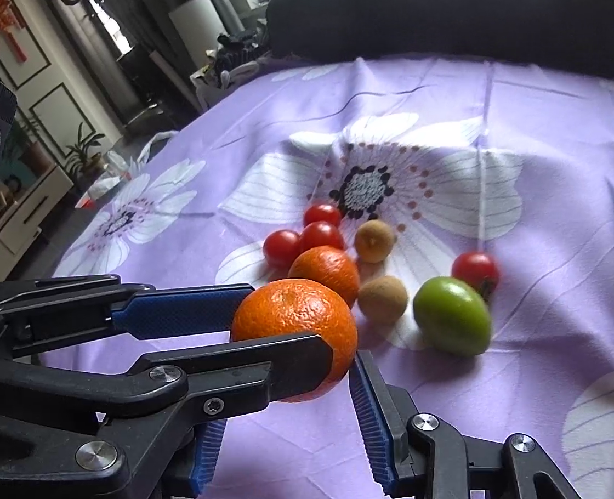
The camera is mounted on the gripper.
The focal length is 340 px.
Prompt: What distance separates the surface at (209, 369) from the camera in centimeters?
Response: ~7.1 cm

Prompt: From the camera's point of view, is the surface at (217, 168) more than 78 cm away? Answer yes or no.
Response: No

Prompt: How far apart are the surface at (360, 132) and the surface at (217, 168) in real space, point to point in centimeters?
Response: ~17.7 cm

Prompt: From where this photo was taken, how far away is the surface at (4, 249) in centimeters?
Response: ~139.2 cm

